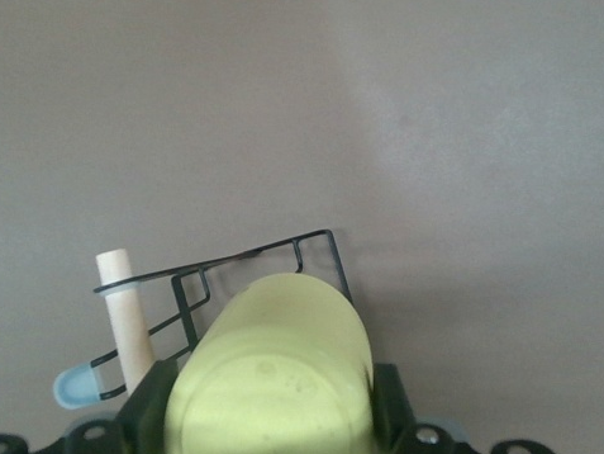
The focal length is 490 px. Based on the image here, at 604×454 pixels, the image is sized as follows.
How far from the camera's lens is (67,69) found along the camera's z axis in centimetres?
41.9

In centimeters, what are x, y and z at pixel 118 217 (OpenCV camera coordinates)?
(-15.2, -0.8, 40.9)

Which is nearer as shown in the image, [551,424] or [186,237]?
[551,424]

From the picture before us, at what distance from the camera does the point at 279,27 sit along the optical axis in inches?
14.62

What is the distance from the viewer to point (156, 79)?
1.307 ft

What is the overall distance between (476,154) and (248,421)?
10.59 inches

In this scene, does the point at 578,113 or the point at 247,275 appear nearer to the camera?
the point at 578,113

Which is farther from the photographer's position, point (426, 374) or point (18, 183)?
point (18, 183)

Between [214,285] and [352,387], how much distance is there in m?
0.27

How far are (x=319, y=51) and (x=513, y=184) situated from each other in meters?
0.17

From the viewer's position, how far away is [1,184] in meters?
0.44

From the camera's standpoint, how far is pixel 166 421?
0.450 ft

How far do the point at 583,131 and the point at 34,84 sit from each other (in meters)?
0.44

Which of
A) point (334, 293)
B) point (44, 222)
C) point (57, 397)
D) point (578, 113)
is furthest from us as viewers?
point (44, 222)

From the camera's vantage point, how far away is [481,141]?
33.7 centimetres

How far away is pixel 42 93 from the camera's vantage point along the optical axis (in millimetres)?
425

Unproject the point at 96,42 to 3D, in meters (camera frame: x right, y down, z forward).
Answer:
(-0.174, -0.157, 0.411)

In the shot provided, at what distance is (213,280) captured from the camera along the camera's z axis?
0.39 meters

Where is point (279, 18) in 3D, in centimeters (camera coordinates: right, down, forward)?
(-1.8, -16.1, 37.1)

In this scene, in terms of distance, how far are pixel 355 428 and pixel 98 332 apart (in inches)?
13.50

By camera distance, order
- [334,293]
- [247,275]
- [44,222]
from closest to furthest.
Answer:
[334,293] < [247,275] < [44,222]

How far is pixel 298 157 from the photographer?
0.37m

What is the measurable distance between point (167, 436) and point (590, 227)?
0.983 feet
